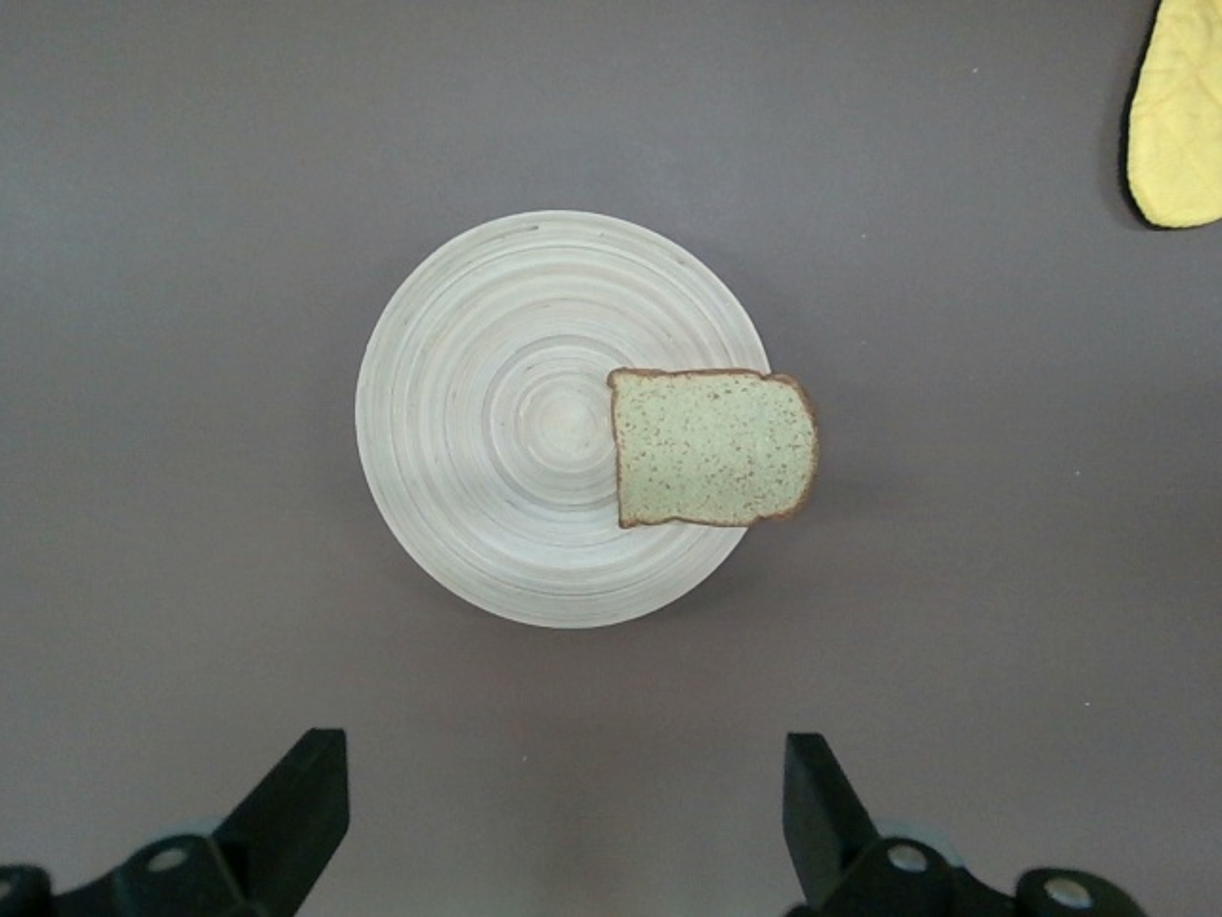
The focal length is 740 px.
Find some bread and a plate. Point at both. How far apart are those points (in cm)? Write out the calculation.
Bread: at (715, 447), depth: about 51.1 cm
Plate: at (495, 421), depth: about 55.1 cm
Difference across the image: about 15.9 cm
Depth difference = 55.1 - 51.1 = 4.0 cm
Straight-line distance = sqrt(difference across the image^2 + depth difference^2) = sqrt(15.9^2 + 4.0^2) = 16.4 cm
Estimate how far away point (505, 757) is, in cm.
61.7
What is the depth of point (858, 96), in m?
0.508
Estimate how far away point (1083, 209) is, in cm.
51.7
